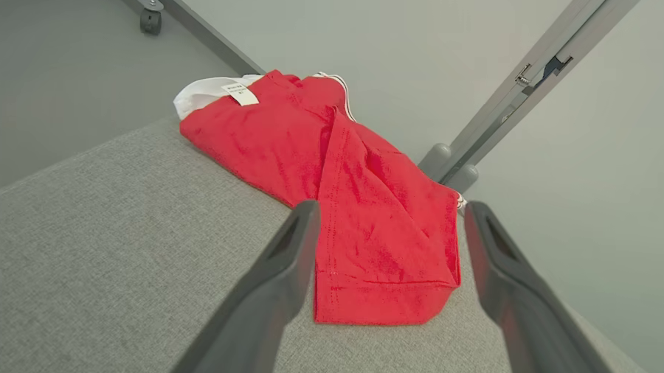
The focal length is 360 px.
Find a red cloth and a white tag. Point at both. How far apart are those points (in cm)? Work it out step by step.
Red cloth: at (289, 144), depth ≈ 31.7 cm
White tag: at (237, 91), depth ≈ 32.2 cm
Gap in the image plane ≈ 6.9 cm
Depth gap = 32.2 - 31.7 = 0.5 cm
Straight-line distance = √(gap in the image plane² + depth gap²) = √(6.9² + 0.5²) = 6.9 cm
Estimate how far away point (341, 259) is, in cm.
27.4
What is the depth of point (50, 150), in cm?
61.5
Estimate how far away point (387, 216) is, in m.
0.302
